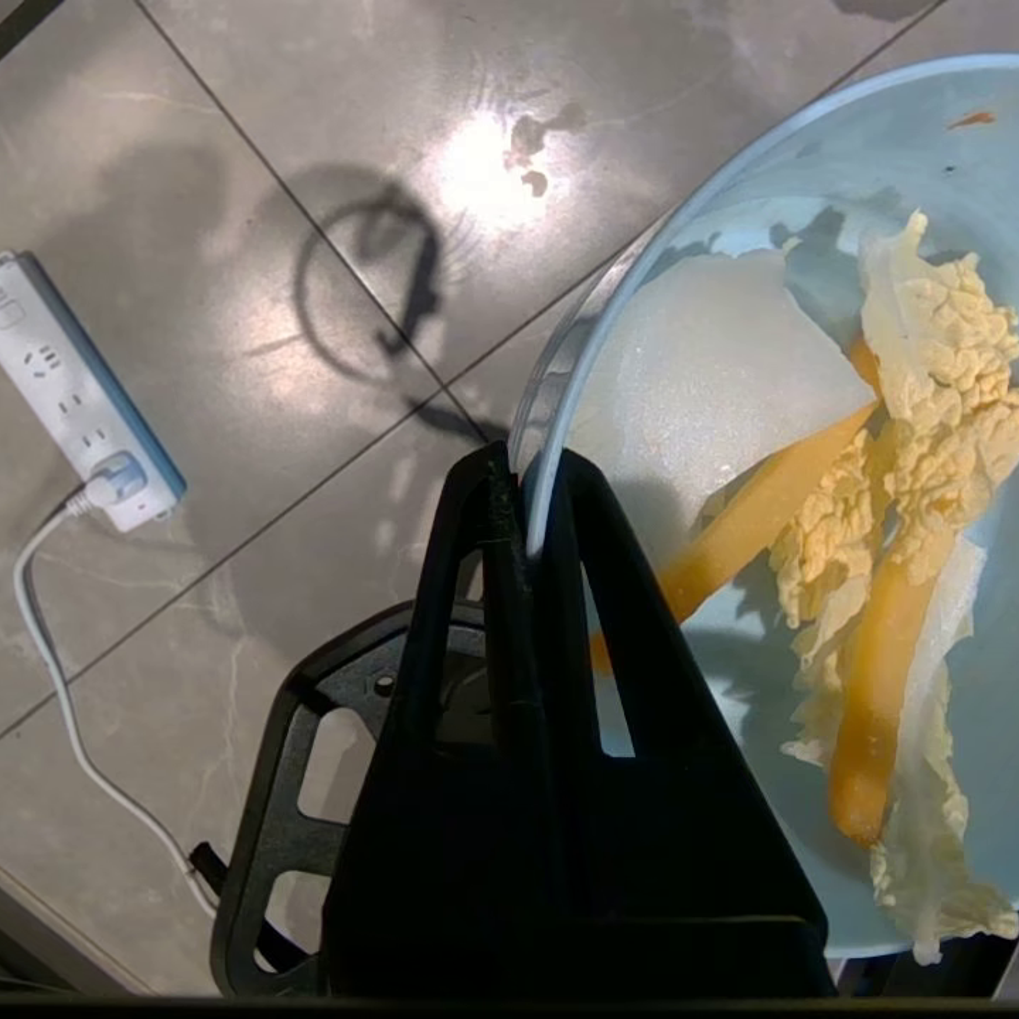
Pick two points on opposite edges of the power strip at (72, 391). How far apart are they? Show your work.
Actual size ≈ 6.3 cm
Edge pixels: (38, 416), (106, 368)
Apparent size = √((106 - 38)² + (416 - 368)²) = 83 px
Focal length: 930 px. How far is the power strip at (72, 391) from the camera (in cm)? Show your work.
Depth = focal length · actual size / apparent size = 930 · 6.3 / 83 = 70.6 cm
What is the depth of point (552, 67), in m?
0.670
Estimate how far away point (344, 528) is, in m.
0.778
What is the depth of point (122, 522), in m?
0.729
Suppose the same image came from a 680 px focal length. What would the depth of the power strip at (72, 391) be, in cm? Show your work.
Depth = focal length · actual size / apparent size = 680 · 6.3 / 83 = 51.6 cm
